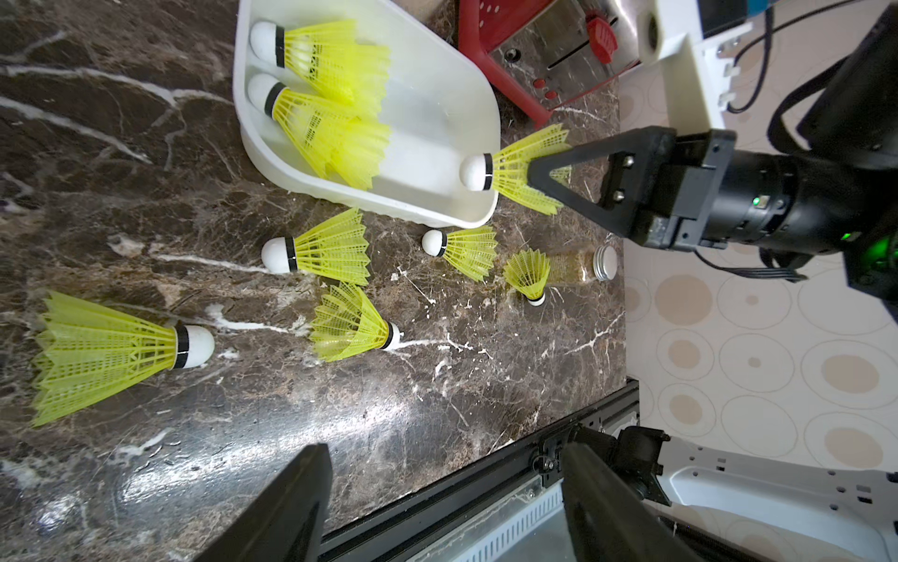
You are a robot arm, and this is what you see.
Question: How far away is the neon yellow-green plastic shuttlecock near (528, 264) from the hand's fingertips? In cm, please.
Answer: 37.4 centimetres

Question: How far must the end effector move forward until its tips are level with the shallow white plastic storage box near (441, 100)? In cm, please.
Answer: 35.9 centimetres

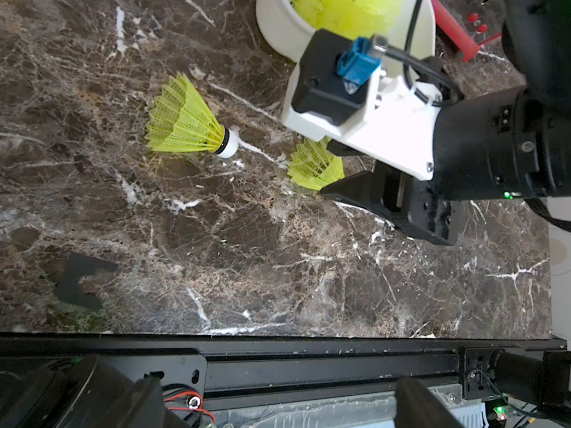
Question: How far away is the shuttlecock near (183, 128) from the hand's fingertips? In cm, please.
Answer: 20.9 centimetres

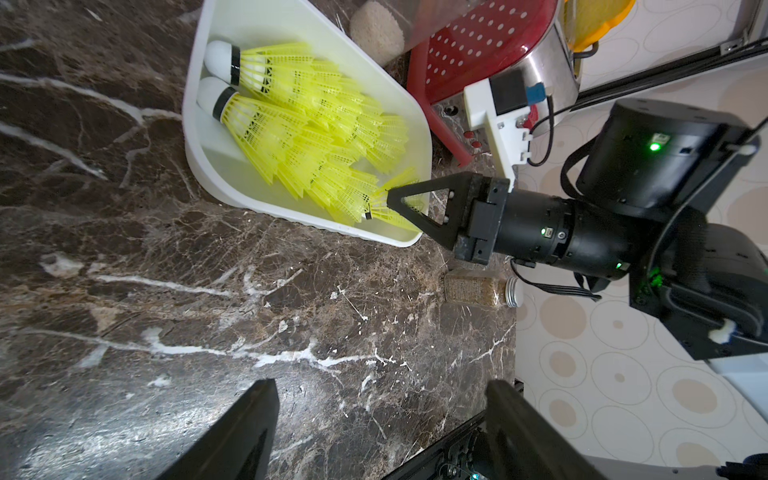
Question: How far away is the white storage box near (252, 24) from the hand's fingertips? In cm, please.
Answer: 26.2 centimetres

